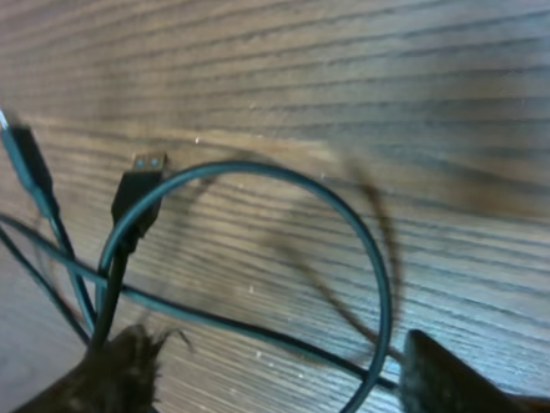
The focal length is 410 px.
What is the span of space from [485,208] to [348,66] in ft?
0.203

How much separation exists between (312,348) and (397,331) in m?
0.036

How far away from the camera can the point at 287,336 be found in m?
0.167

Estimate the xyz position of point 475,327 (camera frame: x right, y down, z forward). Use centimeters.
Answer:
(6.6, 4.0, 13.1)

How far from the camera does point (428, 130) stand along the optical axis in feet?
0.405

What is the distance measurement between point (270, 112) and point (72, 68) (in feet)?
0.345

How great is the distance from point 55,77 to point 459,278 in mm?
197

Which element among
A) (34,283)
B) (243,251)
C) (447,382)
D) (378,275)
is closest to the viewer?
(447,382)

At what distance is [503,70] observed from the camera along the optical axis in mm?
111

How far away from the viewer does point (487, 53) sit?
0.112 meters

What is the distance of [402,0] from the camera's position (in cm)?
11.8

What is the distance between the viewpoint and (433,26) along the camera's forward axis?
11.6 cm

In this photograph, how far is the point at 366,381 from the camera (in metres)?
0.150

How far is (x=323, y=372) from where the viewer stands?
0.163m

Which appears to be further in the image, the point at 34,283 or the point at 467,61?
the point at 34,283

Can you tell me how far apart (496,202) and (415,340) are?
0.190ft

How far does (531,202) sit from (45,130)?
0.216 metres

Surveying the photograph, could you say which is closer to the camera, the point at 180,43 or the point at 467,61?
the point at 467,61

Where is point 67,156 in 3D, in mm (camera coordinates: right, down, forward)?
(-103, -25, 204)

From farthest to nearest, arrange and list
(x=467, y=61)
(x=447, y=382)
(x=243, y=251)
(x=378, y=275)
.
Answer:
(x=243, y=251)
(x=378, y=275)
(x=467, y=61)
(x=447, y=382)

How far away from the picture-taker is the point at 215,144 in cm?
16.1

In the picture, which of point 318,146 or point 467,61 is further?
point 318,146

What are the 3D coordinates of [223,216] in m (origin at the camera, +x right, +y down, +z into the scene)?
(-0.021, 0.004, 0.167)
